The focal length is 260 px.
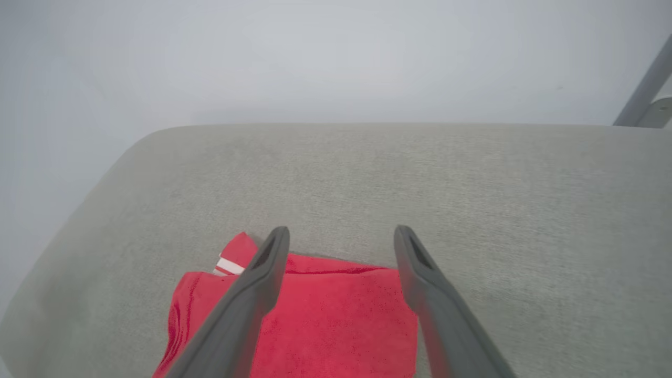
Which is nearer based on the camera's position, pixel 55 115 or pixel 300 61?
pixel 300 61

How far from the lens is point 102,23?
0.525m

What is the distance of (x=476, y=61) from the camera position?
1.382 ft

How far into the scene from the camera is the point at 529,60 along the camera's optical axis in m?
0.399

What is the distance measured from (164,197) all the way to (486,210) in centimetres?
45.9

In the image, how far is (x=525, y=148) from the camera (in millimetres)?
298

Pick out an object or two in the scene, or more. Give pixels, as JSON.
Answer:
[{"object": "garment", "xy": [336, 325]}]

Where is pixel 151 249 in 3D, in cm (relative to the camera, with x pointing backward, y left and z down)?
(-35.6, 25.5, 8.7)

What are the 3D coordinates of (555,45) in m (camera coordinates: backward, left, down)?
(-0.374, -0.329, -0.211)

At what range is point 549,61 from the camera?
0.393 m

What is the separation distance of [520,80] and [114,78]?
91.5 cm

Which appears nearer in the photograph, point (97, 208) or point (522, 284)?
point (522, 284)

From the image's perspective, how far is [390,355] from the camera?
19.1cm

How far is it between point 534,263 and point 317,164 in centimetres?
26.2

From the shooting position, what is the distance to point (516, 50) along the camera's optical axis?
39.4 centimetres

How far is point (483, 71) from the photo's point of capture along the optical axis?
0.431 m

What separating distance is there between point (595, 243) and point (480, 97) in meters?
0.332

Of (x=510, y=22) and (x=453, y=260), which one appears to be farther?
(x=510, y=22)
